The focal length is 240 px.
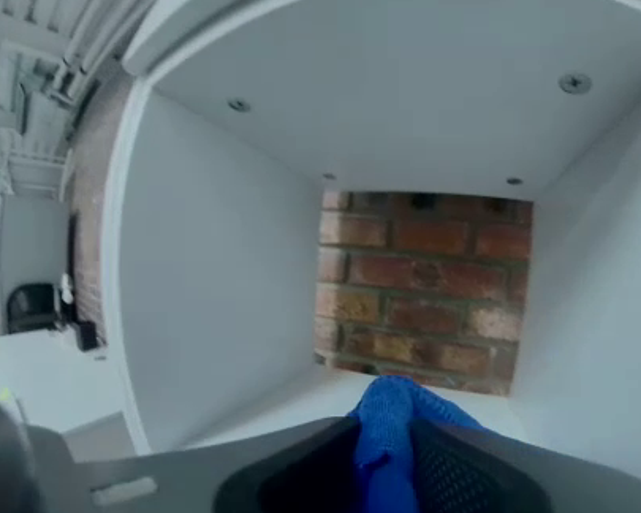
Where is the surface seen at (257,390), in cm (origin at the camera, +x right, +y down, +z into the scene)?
(-6.8, 12.7, 21.5)

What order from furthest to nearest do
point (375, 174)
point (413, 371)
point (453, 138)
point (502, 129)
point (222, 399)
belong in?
point (413, 371) → point (375, 174) → point (222, 399) → point (453, 138) → point (502, 129)

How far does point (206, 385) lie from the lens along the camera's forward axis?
0.559ft

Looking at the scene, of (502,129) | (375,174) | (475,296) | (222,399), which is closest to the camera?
(502,129)

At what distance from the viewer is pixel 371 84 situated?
12.0cm

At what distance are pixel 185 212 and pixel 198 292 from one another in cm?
5.5

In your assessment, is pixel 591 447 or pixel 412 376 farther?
pixel 412 376

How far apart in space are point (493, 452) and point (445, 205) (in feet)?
1.098

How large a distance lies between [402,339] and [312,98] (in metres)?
0.322

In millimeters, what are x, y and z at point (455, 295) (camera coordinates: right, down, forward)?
(190, 51, 300)

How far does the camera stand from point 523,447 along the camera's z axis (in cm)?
4.2

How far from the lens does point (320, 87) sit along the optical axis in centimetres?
13.1

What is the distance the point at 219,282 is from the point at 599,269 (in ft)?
0.851

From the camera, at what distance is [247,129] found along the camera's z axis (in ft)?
0.603

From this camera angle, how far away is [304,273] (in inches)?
11.50

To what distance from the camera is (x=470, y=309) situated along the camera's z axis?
0.286 m

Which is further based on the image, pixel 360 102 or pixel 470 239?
pixel 470 239

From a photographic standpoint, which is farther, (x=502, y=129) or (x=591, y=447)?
(x=502, y=129)

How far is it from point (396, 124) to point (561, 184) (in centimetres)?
14.2

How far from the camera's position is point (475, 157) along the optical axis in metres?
0.162

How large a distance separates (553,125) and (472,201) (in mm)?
223

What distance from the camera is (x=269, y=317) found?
240mm

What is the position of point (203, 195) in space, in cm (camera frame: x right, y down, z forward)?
(-8.5, -4.5, 17.6)
